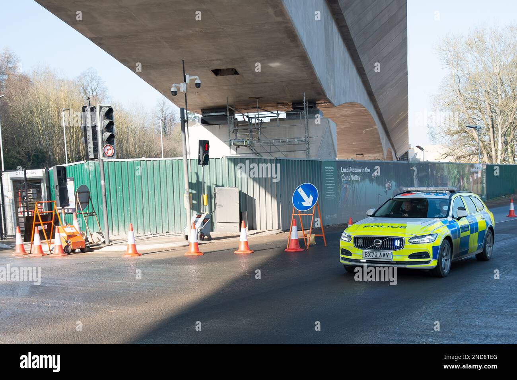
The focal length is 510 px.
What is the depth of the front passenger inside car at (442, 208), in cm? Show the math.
Endpoints: (442, 199), (442, 217)
Actual span ≈ 35.3 cm
Apparent span = 217 − 199 = 18 px
Distance = focal length × actual span / apparent span = 510 × 35.3 / 18 = 1000.2 cm
